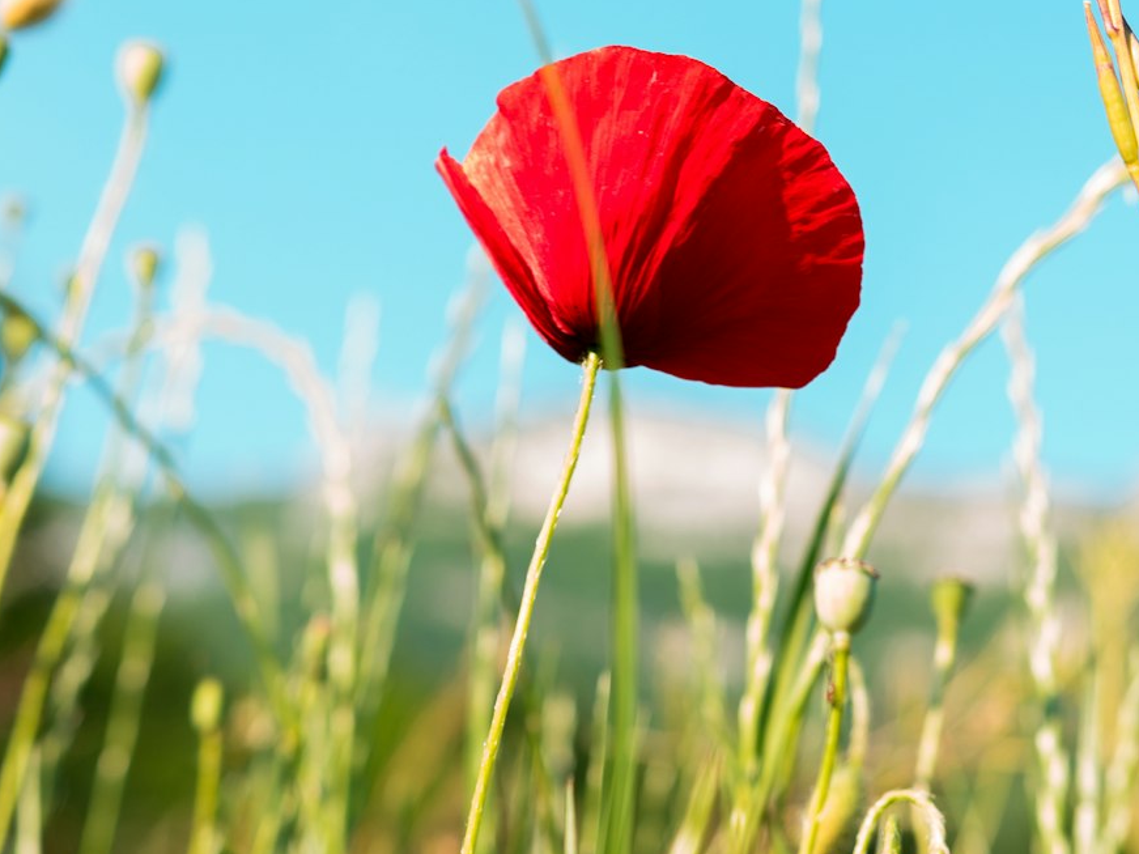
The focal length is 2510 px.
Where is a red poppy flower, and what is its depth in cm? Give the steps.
Position in the image: (664, 219)
Opposite edges: (484, 128), (853, 313)
Size in pixels = sqrt((853 - 484)^2 + (313 - 128)^2) = 413 px
Real size: about 5.8 cm
Distance from the camera = focal length * real size / size in pixels = 2510 * 5.8 / 413 = 35.2 cm
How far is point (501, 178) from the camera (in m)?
0.36
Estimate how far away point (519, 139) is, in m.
0.35
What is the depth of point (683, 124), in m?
0.35
